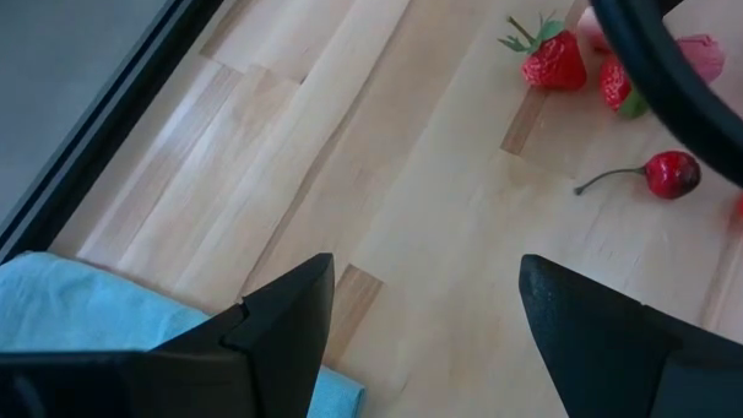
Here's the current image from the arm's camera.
In standard image coordinates, where y grows downward, which of the strawberry seen at 553,66 or the red cherry seen at 671,172 has the larger y value?
Answer: the red cherry
From the camera's perspective, is 'to the right of the red cherry seen at 671,172' a wrong description of where the strawberry seen at 553,66 is?
Answer: yes
Would a coin placed midway between the strawberry seen at 553,66 and the red cherry seen at 671,172 be on the right of the red cherry seen at 671,172 in the photo?
Answer: no
If someone viewed this photo upside down, would the red cherry seen at 671,172 look lower than the strawberry seen at 553,66 to them?
Answer: no
